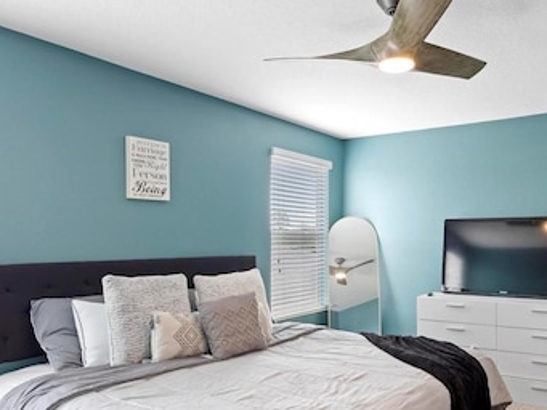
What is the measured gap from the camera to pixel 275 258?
4.59 metres

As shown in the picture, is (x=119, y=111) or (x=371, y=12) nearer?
(x=371, y=12)

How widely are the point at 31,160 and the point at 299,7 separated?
5.63 feet

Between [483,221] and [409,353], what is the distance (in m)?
2.18

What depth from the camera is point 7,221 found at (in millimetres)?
2934

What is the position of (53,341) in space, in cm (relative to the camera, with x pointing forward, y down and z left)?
(282, 74, 113)

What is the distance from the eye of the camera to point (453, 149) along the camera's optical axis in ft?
15.1

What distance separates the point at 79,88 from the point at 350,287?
9.82 feet

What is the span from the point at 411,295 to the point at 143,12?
3490 millimetres

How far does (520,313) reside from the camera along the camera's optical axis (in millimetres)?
3670

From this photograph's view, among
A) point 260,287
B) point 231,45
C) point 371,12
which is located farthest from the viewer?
point 260,287

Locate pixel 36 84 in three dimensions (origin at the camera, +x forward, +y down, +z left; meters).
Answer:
(3.10, -0.66, 1.28)

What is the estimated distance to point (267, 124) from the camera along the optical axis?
4.54m

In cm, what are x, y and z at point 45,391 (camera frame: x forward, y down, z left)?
(230, 82, 96)

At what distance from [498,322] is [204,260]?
7.98ft

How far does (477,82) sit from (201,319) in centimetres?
247

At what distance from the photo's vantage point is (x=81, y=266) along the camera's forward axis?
315 centimetres

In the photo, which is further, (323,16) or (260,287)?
(260,287)

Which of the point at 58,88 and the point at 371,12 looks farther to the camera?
the point at 58,88

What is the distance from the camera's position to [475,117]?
4.31m

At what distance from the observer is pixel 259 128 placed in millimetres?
4462

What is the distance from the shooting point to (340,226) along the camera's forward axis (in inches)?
203

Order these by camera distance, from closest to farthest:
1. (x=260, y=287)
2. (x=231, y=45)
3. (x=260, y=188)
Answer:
(x=231, y=45) → (x=260, y=287) → (x=260, y=188)
